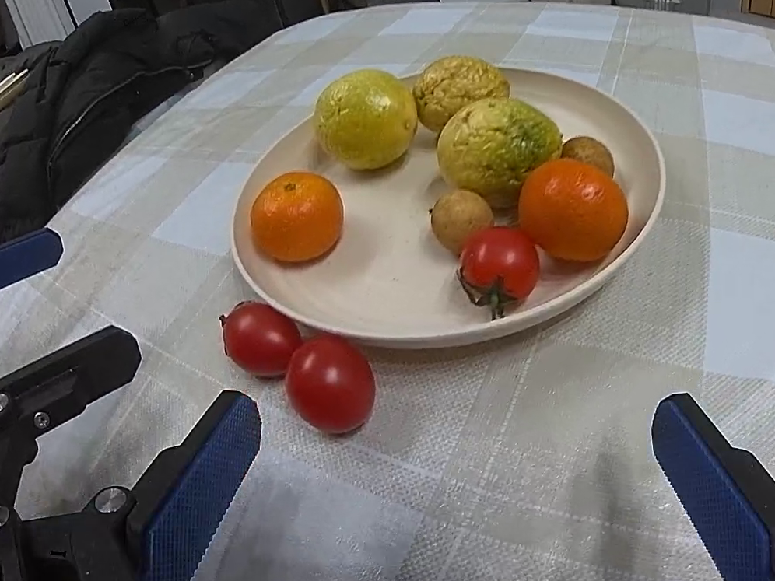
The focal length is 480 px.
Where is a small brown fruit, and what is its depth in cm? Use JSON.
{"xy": [462, 211], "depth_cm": 19.8}
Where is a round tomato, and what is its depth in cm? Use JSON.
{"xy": [501, 257], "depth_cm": 17.3}
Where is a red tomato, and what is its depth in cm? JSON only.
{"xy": [327, 376], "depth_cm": 15.0}
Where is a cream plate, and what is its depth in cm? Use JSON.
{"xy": [384, 288], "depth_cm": 20.7}
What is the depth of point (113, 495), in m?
0.061
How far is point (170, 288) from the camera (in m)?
0.233
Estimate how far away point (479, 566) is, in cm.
12.6
